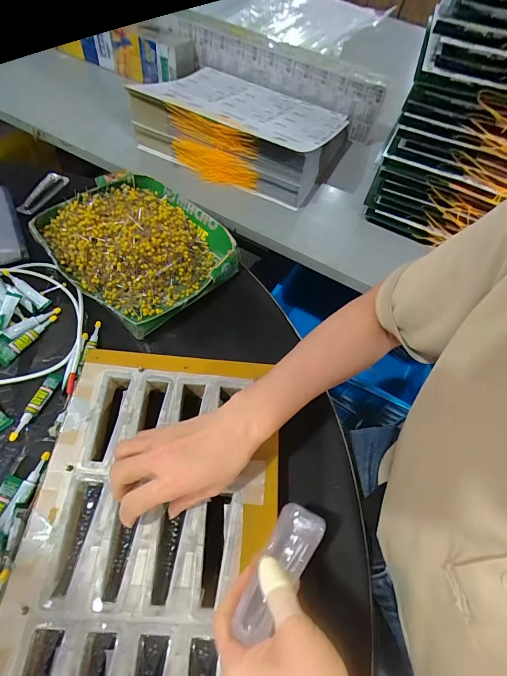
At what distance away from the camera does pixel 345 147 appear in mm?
859

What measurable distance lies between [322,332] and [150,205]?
1.202 ft

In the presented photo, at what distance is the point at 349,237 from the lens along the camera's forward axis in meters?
0.69

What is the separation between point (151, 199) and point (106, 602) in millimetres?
529

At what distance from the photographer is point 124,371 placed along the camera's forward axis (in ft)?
1.36

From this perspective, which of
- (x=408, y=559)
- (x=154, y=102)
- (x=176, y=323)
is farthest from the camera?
(x=154, y=102)

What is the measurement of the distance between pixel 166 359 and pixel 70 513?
18.0 centimetres

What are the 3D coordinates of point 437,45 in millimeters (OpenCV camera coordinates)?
(245, -389, 480)

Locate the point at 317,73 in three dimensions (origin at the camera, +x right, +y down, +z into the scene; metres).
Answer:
(0.132, -0.549, 0.747)

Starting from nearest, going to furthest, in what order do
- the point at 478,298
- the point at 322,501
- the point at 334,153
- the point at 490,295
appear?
the point at 490,295 < the point at 478,298 < the point at 322,501 < the point at 334,153

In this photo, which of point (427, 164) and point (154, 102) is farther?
point (154, 102)

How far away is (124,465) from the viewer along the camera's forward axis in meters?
0.31

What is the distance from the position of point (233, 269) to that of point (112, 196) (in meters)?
0.23

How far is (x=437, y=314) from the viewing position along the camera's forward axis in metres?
0.30

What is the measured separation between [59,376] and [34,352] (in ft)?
0.18

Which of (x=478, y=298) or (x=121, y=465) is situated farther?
(x=121, y=465)

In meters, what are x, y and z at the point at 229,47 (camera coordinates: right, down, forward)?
(-0.052, -0.634, 0.785)

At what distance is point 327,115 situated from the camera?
0.79m

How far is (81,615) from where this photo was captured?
0.30 m

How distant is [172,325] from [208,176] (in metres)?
0.35

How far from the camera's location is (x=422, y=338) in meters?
0.33

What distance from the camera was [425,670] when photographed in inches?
10.28

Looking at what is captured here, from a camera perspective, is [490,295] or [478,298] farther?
[478,298]
